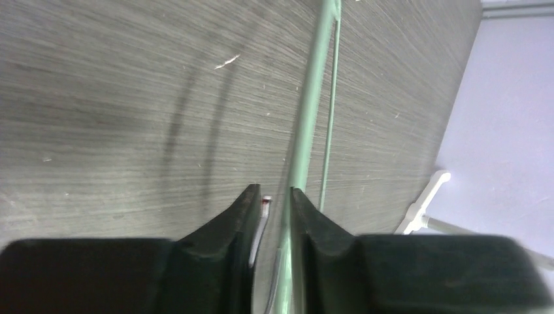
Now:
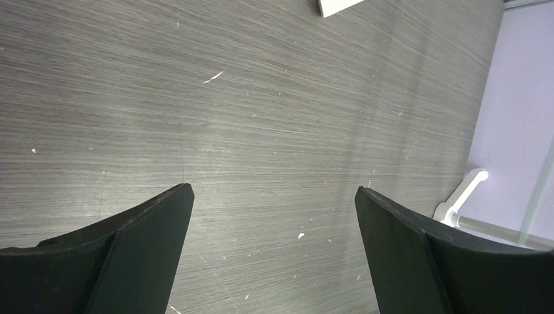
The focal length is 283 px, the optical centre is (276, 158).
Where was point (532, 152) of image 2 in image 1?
[491, 158]
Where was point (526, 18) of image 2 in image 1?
[497, 30]
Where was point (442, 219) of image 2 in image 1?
[412, 220]
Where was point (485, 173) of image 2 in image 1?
[448, 175]
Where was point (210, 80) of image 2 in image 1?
[223, 65]
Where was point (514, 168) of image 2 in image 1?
[474, 172]
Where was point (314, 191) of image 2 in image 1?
[316, 200]
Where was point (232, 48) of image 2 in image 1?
[253, 24]
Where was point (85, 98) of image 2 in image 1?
[39, 79]
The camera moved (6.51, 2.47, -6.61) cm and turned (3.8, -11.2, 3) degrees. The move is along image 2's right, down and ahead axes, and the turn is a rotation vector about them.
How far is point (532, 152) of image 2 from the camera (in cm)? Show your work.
In image 1: (491, 158)
Lens distortion: small
Without the rotation = (491, 158) rotated by (-3.8, 11.2, -3) degrees = (595, 164)
Shift in x = 595 - 532 = 63 px
Pixels from centre = 595 - 276 = 319 px
Depth = (focal length · move right - pixels from centre · move ahead) / shift = (283 · 6.51 - 319 · (-6.61)) / 63 = (1842.33 - (-2108.59)) / 63 = 3950.92 / 63 = 62.7 cm
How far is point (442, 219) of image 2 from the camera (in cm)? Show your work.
In image 1: (412, 220)
Lens distortion: small
Without the rotation = (412, 220) rotated by (-3.8, 11.2, -3) degrees = (496, 240)
Shift in x = 496 - 442 = 54 px
Pixels from centre = 496 - 276 = 220 px
Depth = (focal length · move right - pixels from centre · move ahead) / shift = (283 · 6.51 - 220 · (-6.61)) / 54 = (1842.33 - (-1454.2)) / 54 = 3296.53 / 54 = 61.0 cm
